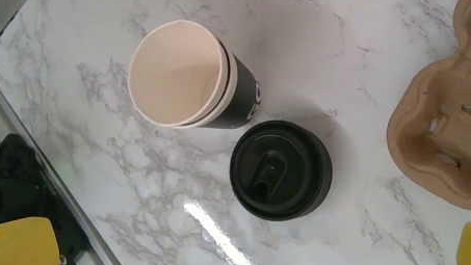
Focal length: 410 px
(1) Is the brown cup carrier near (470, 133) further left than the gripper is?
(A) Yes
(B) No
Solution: B
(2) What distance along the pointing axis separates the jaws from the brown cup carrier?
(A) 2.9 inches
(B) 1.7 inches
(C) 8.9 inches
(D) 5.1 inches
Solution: C
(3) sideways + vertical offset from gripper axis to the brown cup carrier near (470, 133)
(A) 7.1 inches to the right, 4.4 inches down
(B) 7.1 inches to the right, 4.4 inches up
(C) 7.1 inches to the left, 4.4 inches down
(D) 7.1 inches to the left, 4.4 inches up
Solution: A
